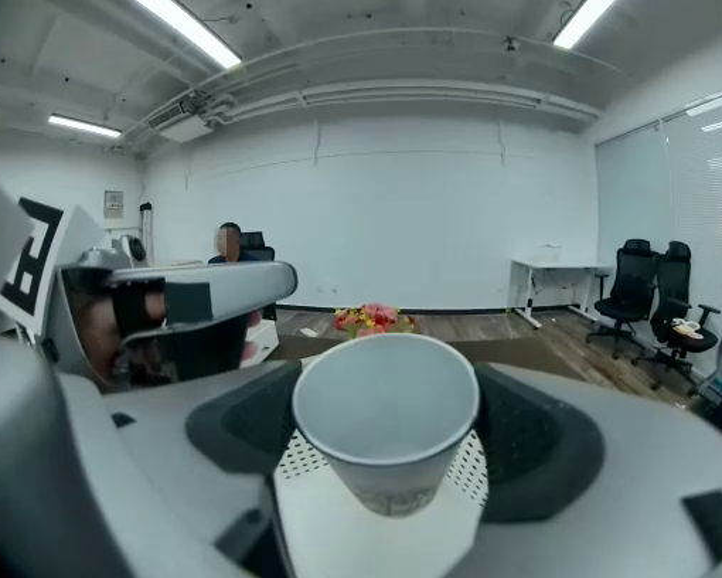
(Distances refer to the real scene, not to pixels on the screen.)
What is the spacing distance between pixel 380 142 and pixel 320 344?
260.1cm

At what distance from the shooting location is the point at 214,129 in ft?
8.154

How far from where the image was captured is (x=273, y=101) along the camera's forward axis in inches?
73.94

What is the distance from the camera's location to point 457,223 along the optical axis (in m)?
2.362

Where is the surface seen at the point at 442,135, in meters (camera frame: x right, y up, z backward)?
(0.990, 1.905, -2.121)

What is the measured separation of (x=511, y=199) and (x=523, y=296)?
1311 mm

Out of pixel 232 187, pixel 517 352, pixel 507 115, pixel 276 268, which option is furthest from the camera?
pixel 232 187

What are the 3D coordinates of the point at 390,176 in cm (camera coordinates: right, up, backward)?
(34.2, 138.7, -238.6)

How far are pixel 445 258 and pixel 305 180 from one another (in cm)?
211.0

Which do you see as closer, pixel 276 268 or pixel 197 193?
pixel 276 268

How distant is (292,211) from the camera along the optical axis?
2736 millimetres

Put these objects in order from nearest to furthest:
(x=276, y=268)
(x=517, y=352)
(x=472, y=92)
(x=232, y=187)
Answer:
(x=276, y=268)
(x=517, y=352)
(x=472, y=92)
(x=232, y=187)

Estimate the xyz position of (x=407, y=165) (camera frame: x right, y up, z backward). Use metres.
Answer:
(0.548, 1.520, -2.308)

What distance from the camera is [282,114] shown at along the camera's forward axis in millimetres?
2419

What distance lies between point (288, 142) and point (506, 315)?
3805 mm

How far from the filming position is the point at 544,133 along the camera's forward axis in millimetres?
1761

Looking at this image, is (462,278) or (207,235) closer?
(462,278)

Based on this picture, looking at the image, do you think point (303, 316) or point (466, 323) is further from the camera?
point (303, 316)

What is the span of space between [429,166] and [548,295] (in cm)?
232.8

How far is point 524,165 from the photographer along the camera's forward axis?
77.21 inches

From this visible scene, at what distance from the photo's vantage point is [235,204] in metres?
2.876

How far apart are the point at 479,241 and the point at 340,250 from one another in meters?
1.780

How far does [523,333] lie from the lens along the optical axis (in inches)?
77.00
